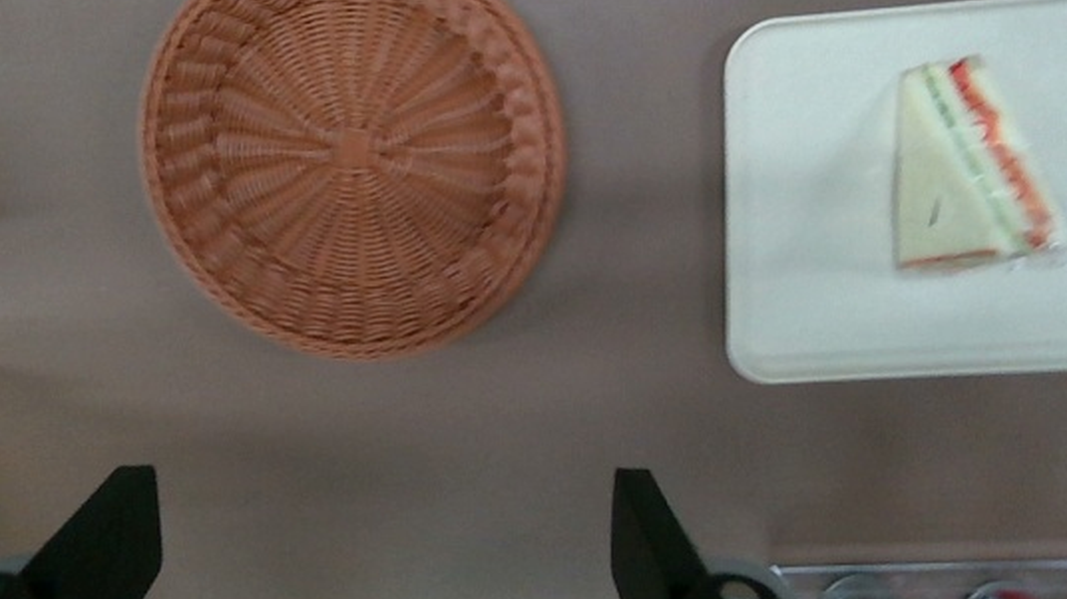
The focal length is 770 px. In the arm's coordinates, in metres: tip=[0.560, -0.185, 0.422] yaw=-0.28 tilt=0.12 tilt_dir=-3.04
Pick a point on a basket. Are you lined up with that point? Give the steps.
Basket: at (353, 124)
Where the gripper would land: (490, 189)
Gap right in the image ~ -0.100 m
Gap up in the image ~ 0.046 m
Image right, in the arm's axes = (cos(yaw), sin(yaw)) = (cos(-0.28), sin(-0.28)) = (0.961, -0.276)
Image up, in the arm's axes = (-sin(yaw), cos(yaw)) = (0.276, 0.961)
Move = gap right * image right + gap up * image up = -0.100 * (0.961, -0.276) + 0.046 * (0.276, 0.961) = (-0.083, 0.072) m
New position = tip + move = (0.560, -0.185) + (-0.083, 0.072) = (0.477, -0.113) m
Distance to move = sqrt((-0.083)**2 + 0.072**2) = 0.110 m
Lined up (within 0.02 m)? 0.110 >= 0.02, so no
